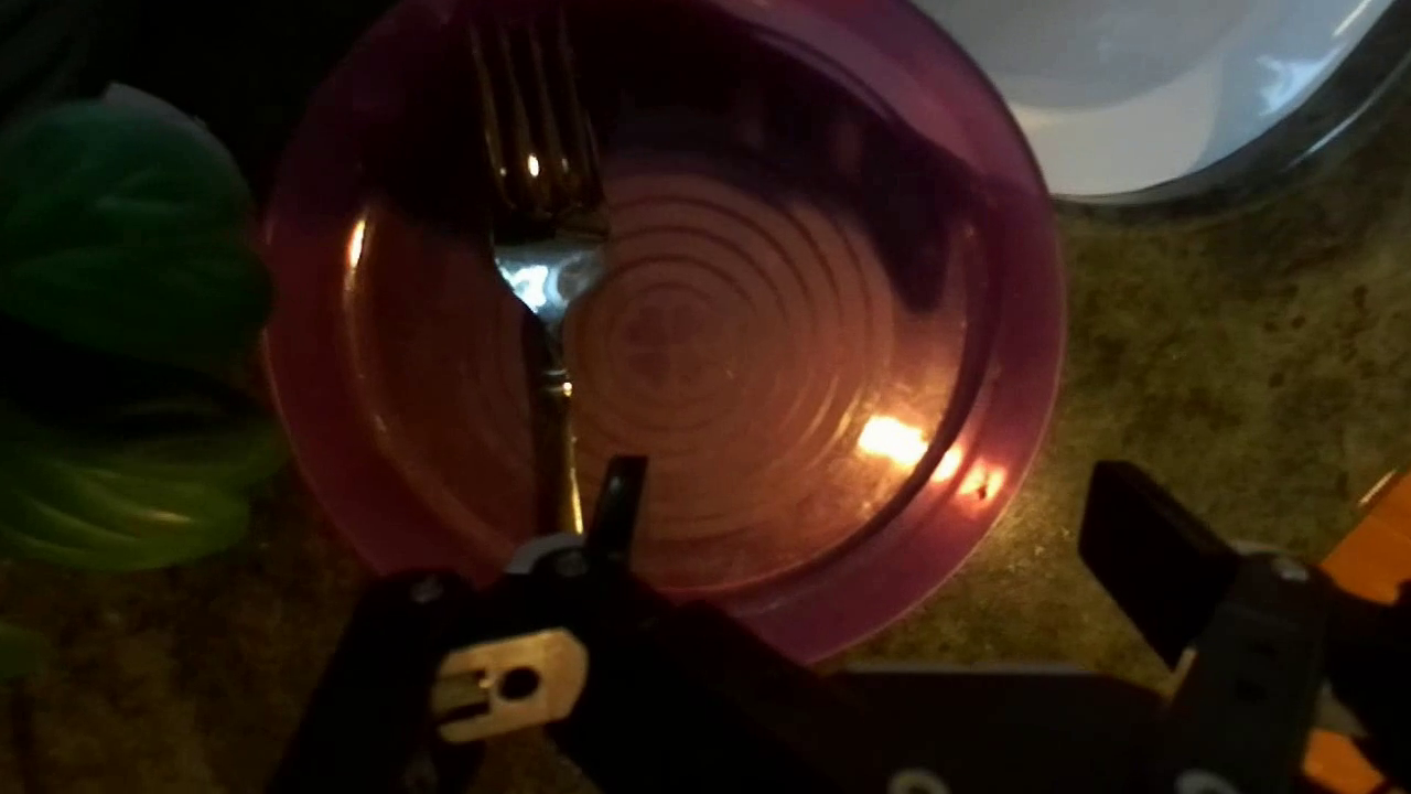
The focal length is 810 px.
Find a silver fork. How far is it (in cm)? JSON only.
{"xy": [541, 150], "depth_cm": 17.6}
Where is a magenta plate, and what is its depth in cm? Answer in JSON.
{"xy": [816, 334], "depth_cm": 20.8}
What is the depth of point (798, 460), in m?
0.220
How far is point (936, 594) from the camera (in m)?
0.240
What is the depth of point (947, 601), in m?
0.241
